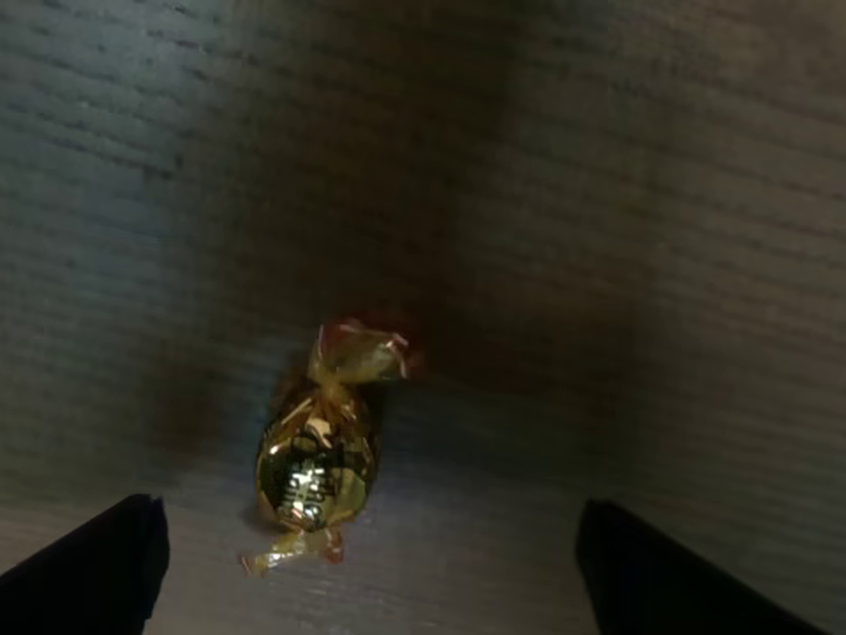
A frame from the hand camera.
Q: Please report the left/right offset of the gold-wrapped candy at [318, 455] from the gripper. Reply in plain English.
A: 0.010 metres to the left or so.
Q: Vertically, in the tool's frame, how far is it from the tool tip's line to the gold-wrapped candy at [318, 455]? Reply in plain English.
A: Moving 0.013 metres up aligns it.
